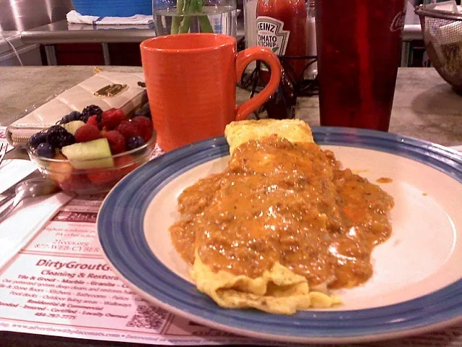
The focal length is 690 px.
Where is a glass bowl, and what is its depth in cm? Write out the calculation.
Location: (92, 172)
Opposite edges: (43, 175), (149, 159)
Size in the image = sqrt((149 - 43)^2 + (175 - 159)^2) = 107 px
True size ≈ 8.8 cm
Distance = focal length * true size / size in the image = 690 * 8.8 / 107 = 56.7 cm
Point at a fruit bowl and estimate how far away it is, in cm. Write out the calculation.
Location: (92, 148)
Opposite edges: (33, 161), (154, 135)
Size in the image = sqrt((154 - 33)^2 + (161 - 135)^2) = 124 px
True size ≈ 10.3 cm
Distance = focal length * true size / size in the image = 690 * 10.3 / 124 = 57.3 cm
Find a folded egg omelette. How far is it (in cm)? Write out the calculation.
Location: (277, 275)
Opposite edges: (261, 310), (266, 119)
Size in the image = sqrt((266 - 261)^2 + (310 - 119)^2) = 191 px
True size ≈ 12.1 cm
Distance = focal length * true size / size in the image = 690 * 12.1 / 191 = 43.7 cm
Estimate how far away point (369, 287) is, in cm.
45.0
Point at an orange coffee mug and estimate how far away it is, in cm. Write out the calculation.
Location: (198, 85)
Opposite edges: (149, 104), (276, 56)
Size in the image = sqrt((276 - 149)^2 + (104 - 56)^2) = 136 px
True size ≈ 12.3 cm
Distance = focal length * true size / size in the image = 690 * 12.3 / 136 = 62.4 cm
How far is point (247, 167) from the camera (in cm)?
52.6
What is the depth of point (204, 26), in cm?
72.0
